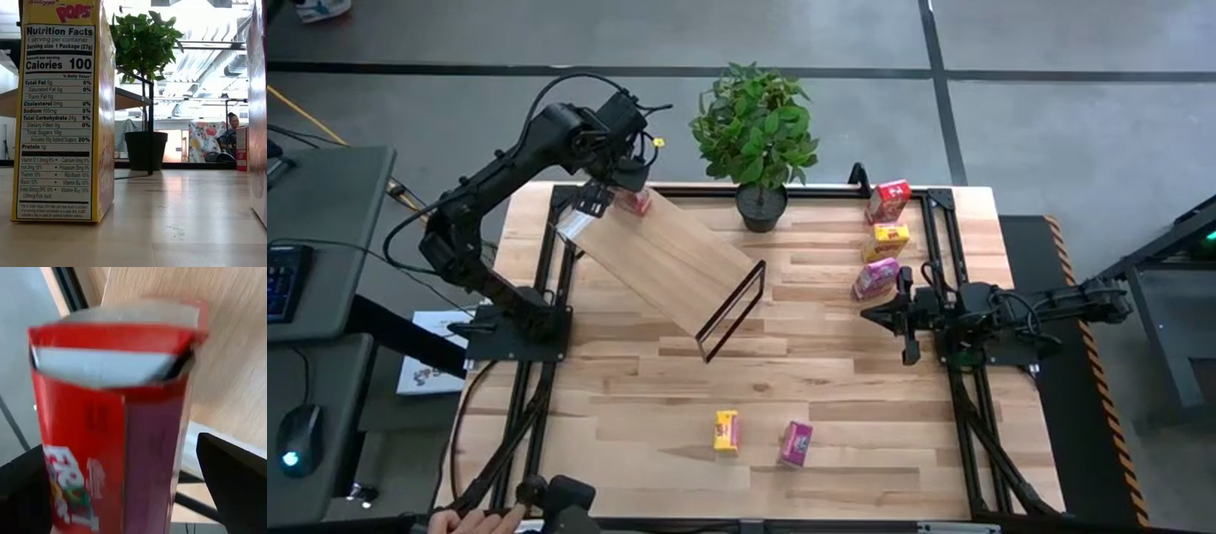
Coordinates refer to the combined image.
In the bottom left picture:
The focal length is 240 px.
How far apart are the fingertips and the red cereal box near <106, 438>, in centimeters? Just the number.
5.6
